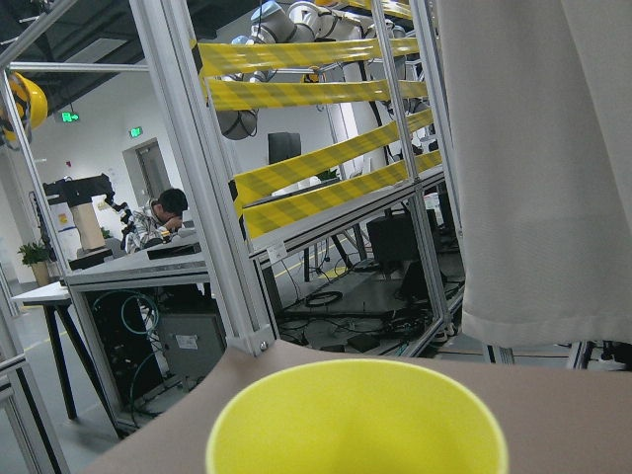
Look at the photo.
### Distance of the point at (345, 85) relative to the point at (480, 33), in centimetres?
It comes to 109.3cm.

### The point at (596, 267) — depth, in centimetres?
About 80.9cm from the camera.

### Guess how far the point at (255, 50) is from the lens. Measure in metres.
Around 1.459m.

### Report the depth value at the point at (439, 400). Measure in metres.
Looks like 0.150m.

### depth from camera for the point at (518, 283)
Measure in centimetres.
The depth is 86.8cm.

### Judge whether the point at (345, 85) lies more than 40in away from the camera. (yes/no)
yes

